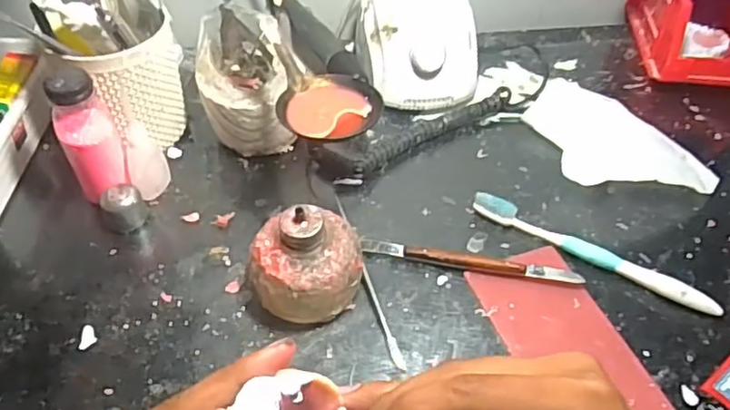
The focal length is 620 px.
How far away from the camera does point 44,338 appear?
417 millimetres

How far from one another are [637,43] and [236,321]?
0.500 meters

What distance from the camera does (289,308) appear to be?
40.8cm

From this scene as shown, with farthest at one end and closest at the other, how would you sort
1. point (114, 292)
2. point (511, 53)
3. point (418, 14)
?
1. point (511, 53)
2. point (418, 14)
3. point (114, 292)

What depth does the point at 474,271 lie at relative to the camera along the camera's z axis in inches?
17.67

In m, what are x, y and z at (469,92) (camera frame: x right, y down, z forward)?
(0.097, -0.105, 0.577)

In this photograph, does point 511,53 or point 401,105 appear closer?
point 401,105

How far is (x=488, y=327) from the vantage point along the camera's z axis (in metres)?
0.426

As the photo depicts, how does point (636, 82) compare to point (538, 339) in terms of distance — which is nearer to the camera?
point (538, 339)

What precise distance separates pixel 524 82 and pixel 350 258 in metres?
0.303

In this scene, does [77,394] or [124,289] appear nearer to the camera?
[77,394]

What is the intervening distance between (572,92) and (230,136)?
1.035 ft

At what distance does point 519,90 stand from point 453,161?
125 mm

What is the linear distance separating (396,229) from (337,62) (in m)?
0.168

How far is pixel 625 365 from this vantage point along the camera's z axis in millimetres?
405

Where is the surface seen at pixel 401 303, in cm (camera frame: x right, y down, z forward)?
(2.6, 7.0, 43.9)

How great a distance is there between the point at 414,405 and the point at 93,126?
0.336 meters

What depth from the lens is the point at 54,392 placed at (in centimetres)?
39.2

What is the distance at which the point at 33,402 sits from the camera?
0.387m

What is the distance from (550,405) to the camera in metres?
0.233

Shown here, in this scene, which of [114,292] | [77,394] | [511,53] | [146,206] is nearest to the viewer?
[77,394]

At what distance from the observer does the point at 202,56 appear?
19.64 inches

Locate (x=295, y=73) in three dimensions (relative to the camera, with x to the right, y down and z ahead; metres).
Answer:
(-0.049, -0.093, 0.437)
